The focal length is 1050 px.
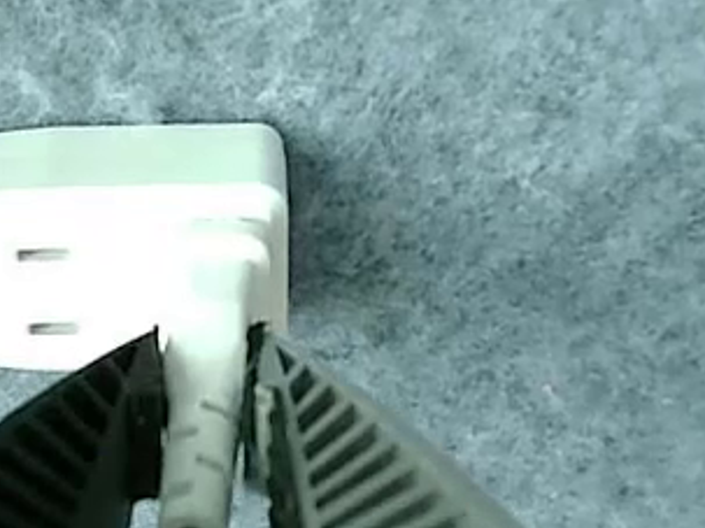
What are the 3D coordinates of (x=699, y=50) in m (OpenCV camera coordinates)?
(0.037, -0.023, 0.117)

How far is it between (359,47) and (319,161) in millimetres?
14

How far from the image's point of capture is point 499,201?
0.126m

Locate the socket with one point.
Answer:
(63, 208)

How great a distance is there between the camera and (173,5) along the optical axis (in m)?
0.105

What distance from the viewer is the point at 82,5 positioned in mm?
104

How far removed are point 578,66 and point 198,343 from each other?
0.052m

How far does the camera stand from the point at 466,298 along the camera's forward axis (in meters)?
0.134

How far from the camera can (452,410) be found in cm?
14.5

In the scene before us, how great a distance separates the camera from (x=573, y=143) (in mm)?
122

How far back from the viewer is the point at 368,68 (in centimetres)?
11.3

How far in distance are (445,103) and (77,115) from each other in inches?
1.59

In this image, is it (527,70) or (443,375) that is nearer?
(527,70)

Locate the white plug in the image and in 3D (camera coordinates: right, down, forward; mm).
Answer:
[217, 324], at (-15, 7, 120)

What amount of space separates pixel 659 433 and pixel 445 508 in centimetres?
6.2

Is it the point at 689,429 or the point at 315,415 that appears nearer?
the point at 315,415

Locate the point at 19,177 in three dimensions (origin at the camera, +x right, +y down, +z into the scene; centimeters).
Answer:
(-3.5, -0.9, 10.7)

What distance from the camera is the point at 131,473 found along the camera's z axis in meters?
0.115

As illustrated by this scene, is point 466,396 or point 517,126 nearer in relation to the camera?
point 517,126
